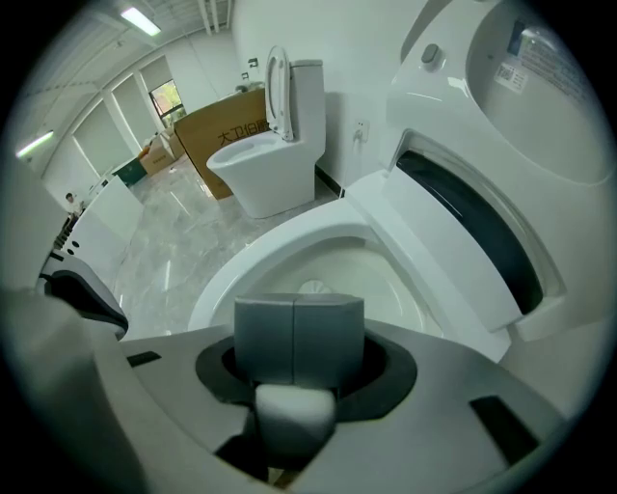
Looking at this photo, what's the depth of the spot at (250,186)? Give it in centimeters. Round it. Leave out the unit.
66
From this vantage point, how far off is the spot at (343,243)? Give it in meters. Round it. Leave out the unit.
0.34
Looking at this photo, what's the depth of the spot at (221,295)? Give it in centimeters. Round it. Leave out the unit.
21
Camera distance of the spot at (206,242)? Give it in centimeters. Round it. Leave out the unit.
81
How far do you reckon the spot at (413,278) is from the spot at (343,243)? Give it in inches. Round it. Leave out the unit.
7
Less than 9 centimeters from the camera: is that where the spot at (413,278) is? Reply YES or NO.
NO
